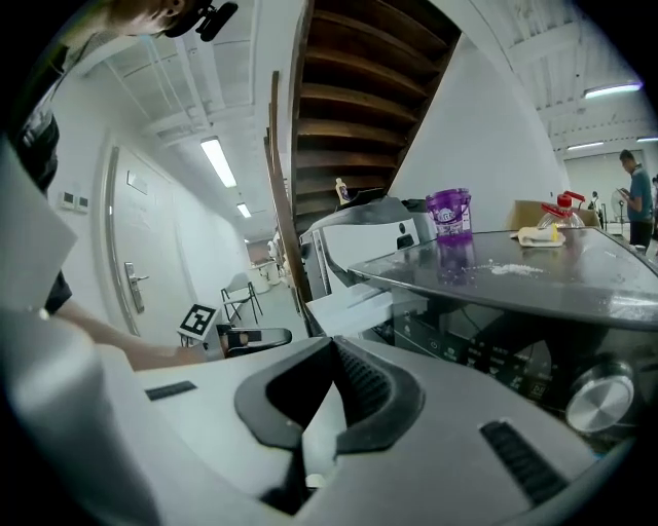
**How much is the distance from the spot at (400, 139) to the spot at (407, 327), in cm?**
184.0

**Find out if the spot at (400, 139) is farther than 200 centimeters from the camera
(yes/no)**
no

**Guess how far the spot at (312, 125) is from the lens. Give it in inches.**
37.7

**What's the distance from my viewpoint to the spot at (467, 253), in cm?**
27.0

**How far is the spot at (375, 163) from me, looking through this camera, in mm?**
1441

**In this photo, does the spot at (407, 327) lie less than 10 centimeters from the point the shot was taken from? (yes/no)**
no

